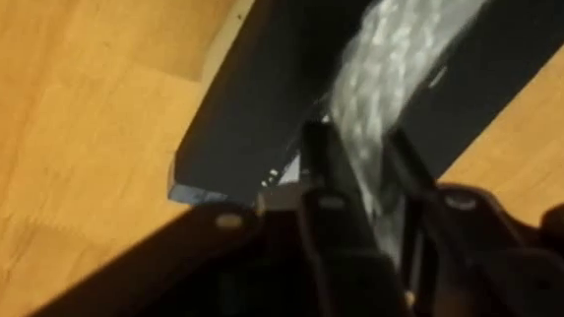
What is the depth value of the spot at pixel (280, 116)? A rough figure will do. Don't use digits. eighteen centimetres
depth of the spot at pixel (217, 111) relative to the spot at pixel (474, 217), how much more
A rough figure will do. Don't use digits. five centimetres
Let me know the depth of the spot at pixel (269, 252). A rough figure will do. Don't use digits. twelve centimetres
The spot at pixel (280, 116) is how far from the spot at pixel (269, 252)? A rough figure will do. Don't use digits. six centimetres
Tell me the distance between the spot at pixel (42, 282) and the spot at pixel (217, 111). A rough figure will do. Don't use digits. twenty centimetres
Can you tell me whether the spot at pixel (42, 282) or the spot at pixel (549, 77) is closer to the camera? the spot at pixel (549, 77)
